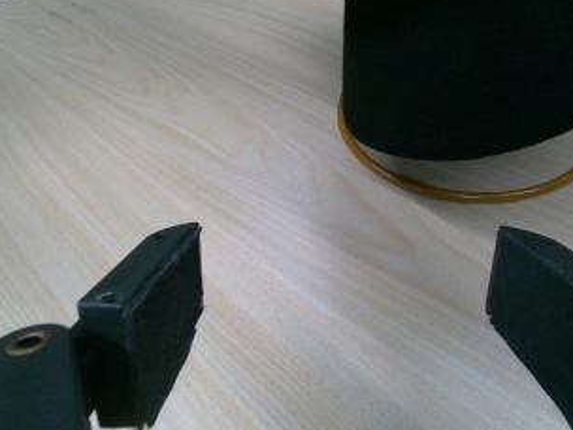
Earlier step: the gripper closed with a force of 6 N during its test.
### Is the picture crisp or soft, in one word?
Soft

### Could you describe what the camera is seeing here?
The view looks down on a pale surface with a wood-grain pattern. A black object with a curved lower edge sits at the upper right, with a thin amber-brown band curving around its base. Dark gripper fingers show at the lower left and right edges.

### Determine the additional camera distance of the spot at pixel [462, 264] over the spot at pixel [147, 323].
Around 11.5 cm

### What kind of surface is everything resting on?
A pale wood-grain surface

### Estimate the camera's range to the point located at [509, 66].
Around 12.6 cm

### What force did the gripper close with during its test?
The gripper closed with a force of 6 N.

